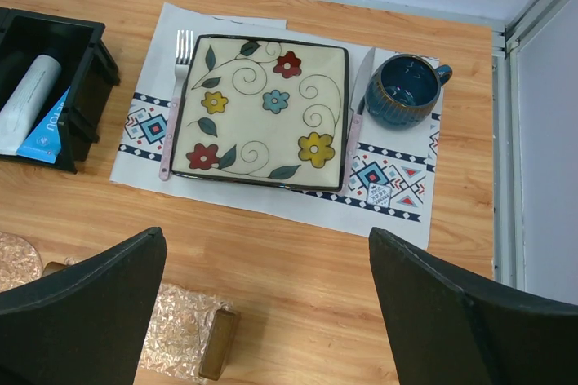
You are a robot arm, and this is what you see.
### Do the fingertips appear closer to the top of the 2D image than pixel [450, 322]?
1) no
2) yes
2

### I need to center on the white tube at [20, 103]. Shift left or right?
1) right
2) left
2

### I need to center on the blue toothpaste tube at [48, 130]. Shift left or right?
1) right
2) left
2

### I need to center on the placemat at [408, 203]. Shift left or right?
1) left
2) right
2

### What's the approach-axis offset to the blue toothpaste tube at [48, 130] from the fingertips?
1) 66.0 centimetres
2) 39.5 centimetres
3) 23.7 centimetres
3

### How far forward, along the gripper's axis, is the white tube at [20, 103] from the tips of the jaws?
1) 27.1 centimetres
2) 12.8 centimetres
1

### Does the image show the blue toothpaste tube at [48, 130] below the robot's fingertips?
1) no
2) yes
1

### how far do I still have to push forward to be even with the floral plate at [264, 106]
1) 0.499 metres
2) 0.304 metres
2

